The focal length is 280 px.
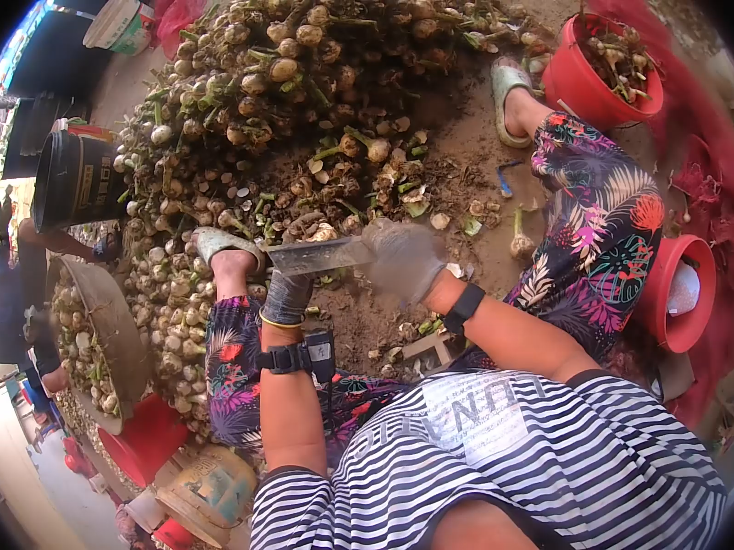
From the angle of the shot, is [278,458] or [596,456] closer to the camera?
[596,456]

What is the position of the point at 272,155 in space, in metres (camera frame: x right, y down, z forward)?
(-0.244, -0.310, 0.656)

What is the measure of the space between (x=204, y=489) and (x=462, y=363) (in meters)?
0.96

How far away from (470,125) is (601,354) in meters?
0.54

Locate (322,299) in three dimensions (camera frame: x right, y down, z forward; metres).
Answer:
(-0.111, 0.061, 0.693)

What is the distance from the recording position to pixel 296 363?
34.5cm

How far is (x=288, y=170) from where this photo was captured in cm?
64.8

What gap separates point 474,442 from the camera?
0.20 m

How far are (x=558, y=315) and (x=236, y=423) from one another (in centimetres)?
51.7

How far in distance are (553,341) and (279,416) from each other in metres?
0.34

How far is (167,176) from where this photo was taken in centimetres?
57.2

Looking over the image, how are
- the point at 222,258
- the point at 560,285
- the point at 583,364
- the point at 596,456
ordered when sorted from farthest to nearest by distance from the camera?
the point at 222,258 > the point at 560,285 > the point at 583,364 > the point at 596,456

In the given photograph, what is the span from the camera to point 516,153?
0.55 metres

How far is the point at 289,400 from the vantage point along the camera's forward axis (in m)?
0.32

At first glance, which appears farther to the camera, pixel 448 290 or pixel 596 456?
pixel 448 290

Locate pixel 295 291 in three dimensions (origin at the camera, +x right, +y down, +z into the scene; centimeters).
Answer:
(-8.6, 2.0, 33.4)

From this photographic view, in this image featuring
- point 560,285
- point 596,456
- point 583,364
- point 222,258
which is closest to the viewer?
point 596,456

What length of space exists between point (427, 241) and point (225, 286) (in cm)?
47.5

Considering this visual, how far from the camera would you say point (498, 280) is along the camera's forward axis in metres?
0.61

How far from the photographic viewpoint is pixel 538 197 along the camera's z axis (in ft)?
1.83

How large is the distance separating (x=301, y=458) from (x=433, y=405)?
174 millimetres

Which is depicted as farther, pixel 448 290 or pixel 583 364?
pixel 448 290

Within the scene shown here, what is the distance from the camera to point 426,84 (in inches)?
21.25
